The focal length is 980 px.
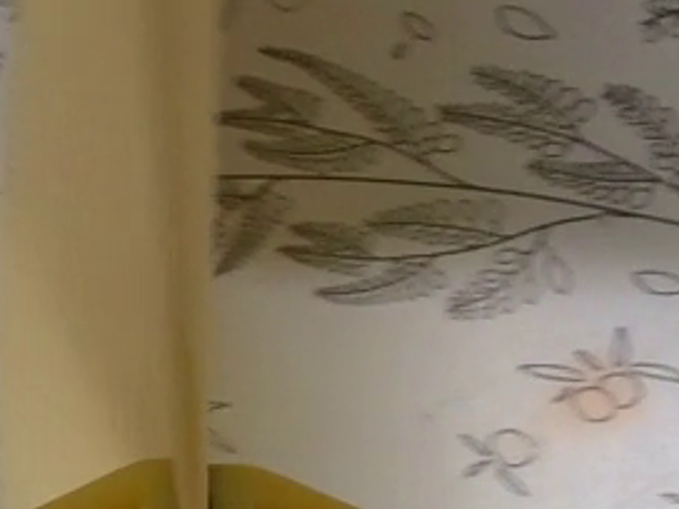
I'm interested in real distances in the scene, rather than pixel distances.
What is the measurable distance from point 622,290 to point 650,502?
0.096 feet

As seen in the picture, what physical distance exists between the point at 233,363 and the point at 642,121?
0.218 ft

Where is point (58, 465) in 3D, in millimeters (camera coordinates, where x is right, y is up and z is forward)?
(-47, -35, 161)

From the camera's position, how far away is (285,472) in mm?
152

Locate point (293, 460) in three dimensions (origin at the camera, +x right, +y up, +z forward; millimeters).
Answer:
(-7, -31, 151)

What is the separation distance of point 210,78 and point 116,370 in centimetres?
5.0

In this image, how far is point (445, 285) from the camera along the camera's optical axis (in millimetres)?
137

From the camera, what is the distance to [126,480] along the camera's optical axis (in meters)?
0.085

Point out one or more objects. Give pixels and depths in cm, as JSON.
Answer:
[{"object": "paper plane", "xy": [108, 56], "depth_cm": 13.9}]

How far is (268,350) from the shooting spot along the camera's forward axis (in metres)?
0.146

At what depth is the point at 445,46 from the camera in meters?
0.128

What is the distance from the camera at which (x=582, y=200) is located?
0.130 metres

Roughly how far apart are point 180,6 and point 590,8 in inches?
2.13

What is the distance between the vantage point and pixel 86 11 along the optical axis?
13.8 centimetres

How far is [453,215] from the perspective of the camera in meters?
0.134
